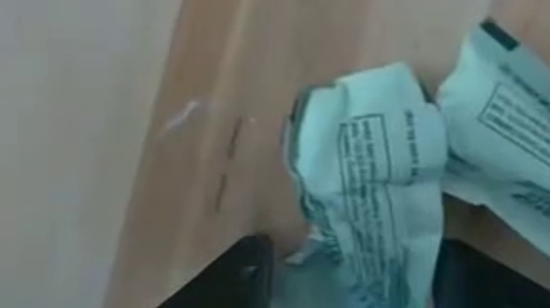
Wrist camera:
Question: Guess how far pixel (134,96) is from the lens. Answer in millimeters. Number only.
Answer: 102

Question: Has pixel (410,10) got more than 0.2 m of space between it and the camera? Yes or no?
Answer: no

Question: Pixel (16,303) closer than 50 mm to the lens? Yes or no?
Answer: no

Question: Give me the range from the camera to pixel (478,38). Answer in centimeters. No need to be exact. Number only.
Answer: 9

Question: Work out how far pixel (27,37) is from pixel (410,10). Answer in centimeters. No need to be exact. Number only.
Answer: 6

